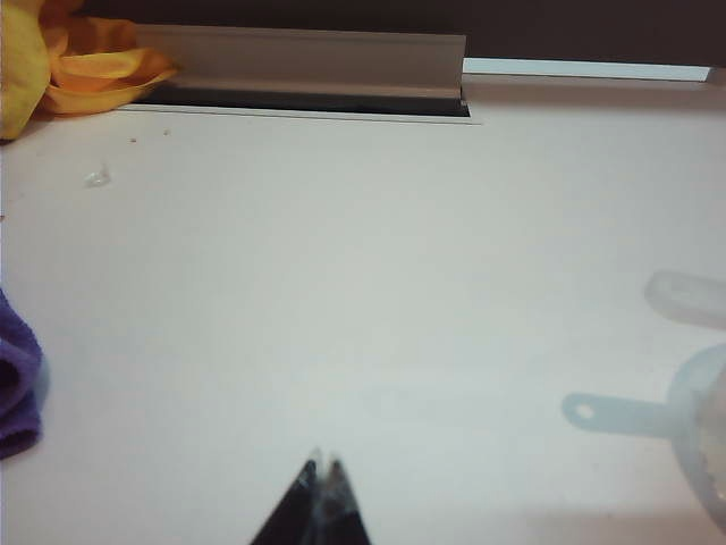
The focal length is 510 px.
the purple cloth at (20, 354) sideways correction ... left: 5.8 inches
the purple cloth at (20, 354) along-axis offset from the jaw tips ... 4.6 inches
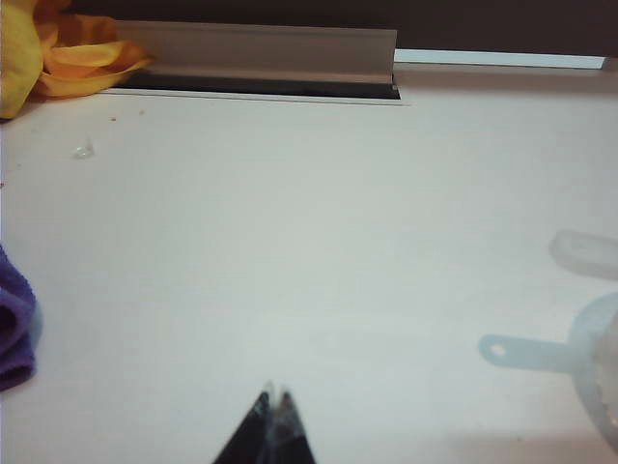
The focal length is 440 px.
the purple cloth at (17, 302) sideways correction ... left: 5.8 inches
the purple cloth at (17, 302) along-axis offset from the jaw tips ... 4.6 inches
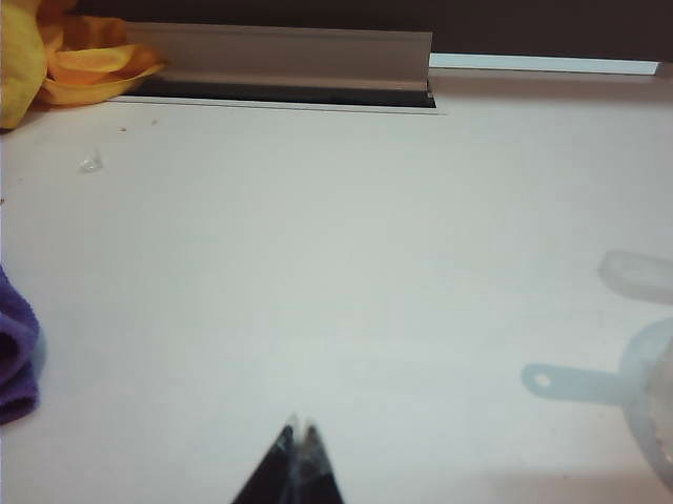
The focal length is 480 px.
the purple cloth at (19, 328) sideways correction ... left: 5.8 inches
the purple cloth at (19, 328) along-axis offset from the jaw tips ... 4.6 inches
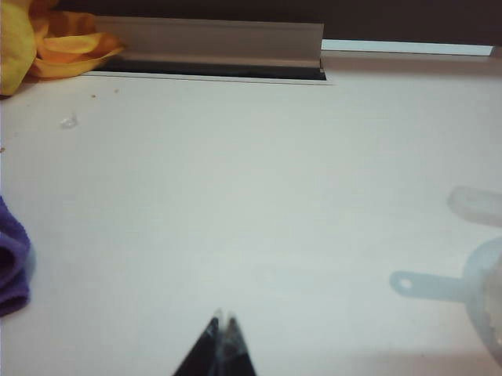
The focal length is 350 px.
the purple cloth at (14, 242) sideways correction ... left: 5.8 inches
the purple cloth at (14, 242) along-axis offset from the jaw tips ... 4.6 inches
